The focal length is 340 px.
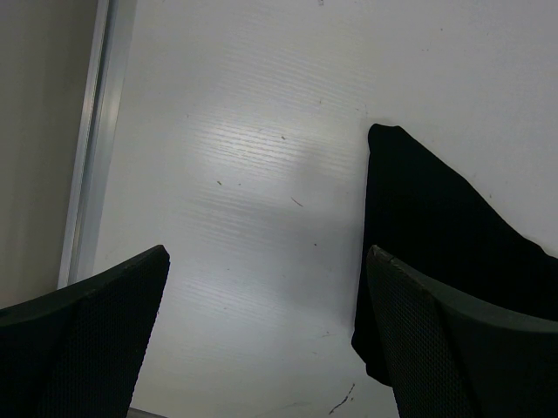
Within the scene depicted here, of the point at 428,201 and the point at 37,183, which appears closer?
the point at 428,201

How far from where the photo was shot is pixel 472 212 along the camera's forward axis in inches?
11.46

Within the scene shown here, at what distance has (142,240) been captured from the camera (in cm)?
31.9

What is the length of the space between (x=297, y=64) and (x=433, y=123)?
12.5 centimetres

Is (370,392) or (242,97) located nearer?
(242,97)

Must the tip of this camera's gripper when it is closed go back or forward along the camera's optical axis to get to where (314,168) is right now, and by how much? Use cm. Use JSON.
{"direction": "forward", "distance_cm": 14.9}

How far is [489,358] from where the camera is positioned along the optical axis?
0.061 metres

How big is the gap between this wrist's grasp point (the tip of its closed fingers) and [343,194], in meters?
0.166

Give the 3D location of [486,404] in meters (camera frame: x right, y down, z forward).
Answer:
(0.041, 0.038, 0.066)

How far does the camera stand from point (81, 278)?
1.096ft

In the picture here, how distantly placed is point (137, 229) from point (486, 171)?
31.4 centimetres

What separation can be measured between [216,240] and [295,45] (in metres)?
0.183

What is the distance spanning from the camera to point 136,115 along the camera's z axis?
0.999ft

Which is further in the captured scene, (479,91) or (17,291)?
(17,291)

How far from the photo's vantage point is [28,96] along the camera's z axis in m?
0.283

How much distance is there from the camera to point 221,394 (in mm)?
333

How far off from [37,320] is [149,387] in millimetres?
318

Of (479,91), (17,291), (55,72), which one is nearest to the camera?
(479,91)

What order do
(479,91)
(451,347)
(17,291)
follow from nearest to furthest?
1. (451,347)
2. (479,91)
3. (17,291)

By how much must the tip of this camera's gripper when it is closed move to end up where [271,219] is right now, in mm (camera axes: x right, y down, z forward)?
(-1, -10, 158)

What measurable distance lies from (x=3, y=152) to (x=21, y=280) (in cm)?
12.8

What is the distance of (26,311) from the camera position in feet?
0.256

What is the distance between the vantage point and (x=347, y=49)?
28.4 cm

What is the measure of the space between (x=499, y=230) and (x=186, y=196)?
0.275 m

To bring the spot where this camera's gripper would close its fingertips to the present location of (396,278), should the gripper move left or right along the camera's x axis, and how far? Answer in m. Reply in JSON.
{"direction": "right", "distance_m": 0.044}

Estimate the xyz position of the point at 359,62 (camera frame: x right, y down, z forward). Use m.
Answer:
(0.067, -0.126, 0.285)

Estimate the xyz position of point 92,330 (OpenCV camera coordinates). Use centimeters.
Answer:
(-4.9, 3.1, 8.9)
